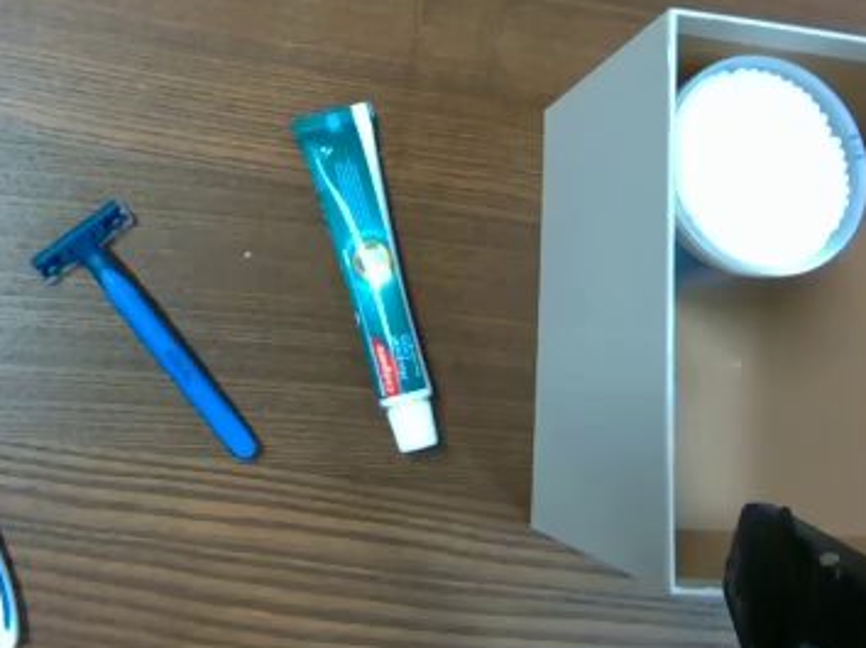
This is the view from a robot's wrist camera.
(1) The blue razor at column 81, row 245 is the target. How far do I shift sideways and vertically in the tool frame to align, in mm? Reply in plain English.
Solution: The sideways and vertical offset from the gripper's axis to the blue razor at column 81, row 245 is 103 millimeters left and 57 millimeters down.
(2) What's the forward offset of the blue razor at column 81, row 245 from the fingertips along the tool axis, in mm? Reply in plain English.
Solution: For the fingertips to be even with the blue razor at column 81, row 245, the arm must advance 207 millimeters.
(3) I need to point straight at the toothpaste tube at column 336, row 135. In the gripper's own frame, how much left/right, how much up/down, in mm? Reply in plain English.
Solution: The in-plane displacement from the gripper axis to the toothpaste tube at column 336, row 135 amounts to 6 millimeters left and 27 millimeters down.
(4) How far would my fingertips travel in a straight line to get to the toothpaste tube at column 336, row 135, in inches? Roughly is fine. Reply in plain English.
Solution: From the fingertips, the distance to the toothpaste tube at column 336, row 135 comes to 10 inches.
